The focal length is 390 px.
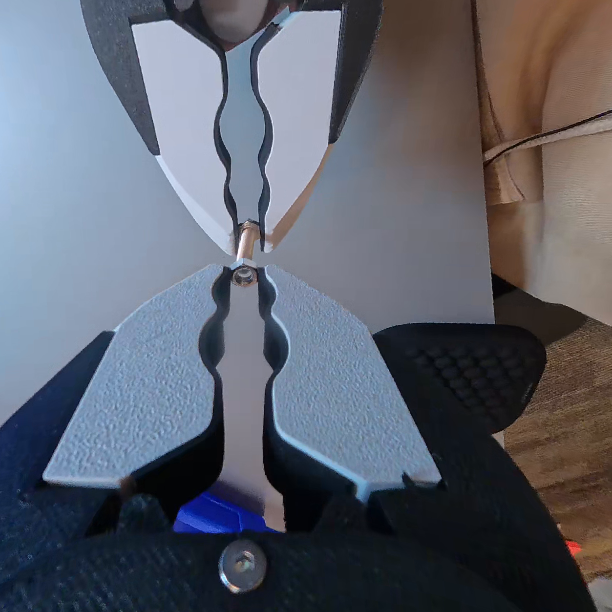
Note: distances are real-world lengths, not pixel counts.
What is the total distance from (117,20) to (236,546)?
140 millimetres

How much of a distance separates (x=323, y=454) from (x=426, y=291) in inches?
11.96

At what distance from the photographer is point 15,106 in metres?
0.221

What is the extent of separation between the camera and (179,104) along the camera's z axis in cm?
12.6

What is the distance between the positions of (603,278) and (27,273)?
392 millimetres

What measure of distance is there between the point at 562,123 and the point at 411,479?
0.826 feet

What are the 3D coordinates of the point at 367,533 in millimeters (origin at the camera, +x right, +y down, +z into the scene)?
(8, 32, 58)

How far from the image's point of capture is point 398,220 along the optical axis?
0.319 meters

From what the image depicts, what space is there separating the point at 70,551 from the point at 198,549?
0.017 metres

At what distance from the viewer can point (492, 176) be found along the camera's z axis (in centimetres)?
32.8

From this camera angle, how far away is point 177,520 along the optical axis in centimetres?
37.4

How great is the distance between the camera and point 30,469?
0.059 metres

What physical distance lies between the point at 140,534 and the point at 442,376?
1.176 ft

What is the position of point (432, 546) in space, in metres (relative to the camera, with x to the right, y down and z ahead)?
(0.017, 0.034, 0.060)

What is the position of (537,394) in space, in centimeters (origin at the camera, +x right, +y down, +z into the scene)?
(80.9, 31.6, 158.0)

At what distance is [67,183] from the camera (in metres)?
0.249

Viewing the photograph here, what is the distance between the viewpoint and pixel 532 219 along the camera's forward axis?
340 millimetres

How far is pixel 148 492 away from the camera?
0.205ft
